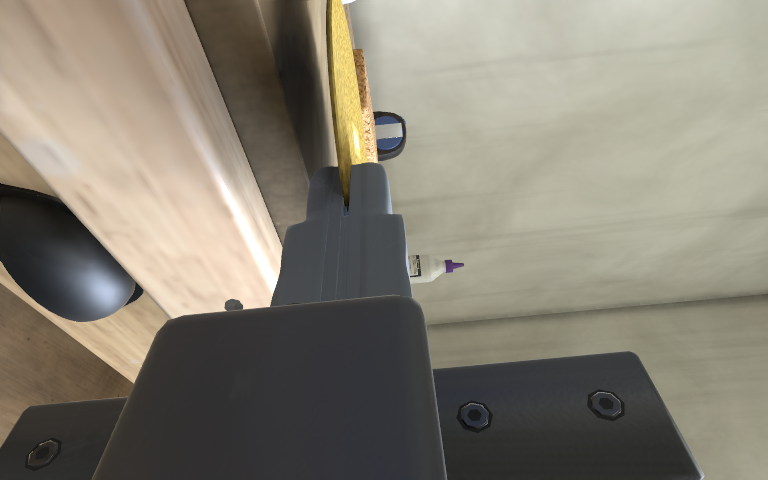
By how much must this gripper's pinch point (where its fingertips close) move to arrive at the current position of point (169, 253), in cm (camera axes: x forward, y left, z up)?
(0.3, 6.1, -1.7)

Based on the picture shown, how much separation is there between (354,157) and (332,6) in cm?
4.6

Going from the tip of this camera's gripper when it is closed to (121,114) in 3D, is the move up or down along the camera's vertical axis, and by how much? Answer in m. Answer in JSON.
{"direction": "up", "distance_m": 0.018}

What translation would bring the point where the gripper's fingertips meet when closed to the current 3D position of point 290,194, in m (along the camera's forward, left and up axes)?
(0.011, 0.023, 0.004)

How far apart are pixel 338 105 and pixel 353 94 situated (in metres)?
0.058

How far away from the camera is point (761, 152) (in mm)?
1014

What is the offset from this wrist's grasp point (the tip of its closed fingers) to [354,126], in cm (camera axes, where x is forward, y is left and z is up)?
(1.8, 0.1, 2.8)

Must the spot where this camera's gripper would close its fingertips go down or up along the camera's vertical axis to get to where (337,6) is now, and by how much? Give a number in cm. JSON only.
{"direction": "up", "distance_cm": 6.2}

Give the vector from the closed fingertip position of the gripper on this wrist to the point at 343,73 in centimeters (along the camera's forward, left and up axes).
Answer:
(-0.3, 0.3, 4.0)

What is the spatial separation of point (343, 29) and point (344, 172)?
67 mm

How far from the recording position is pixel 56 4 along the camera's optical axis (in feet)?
0.315

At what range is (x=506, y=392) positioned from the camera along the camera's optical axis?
0.069m

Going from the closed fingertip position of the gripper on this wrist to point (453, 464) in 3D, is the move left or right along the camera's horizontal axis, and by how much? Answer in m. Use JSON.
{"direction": "right", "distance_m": 0.018}

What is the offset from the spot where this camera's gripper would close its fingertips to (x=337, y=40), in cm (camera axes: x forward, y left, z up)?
(-1.2, 0.4, 4.7)

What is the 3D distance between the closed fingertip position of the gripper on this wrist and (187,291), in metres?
0.073

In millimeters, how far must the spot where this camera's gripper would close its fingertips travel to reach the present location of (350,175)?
15

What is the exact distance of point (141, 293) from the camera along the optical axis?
0.906ft

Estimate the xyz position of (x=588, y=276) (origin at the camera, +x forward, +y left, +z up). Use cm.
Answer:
(136.1, -56.8, -10.1)

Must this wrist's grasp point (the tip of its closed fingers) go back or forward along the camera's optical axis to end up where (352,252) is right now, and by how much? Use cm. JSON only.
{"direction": "back", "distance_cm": 4.3}

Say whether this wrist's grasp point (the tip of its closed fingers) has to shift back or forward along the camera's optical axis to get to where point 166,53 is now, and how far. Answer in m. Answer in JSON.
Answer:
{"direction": "back", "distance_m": 0.049}
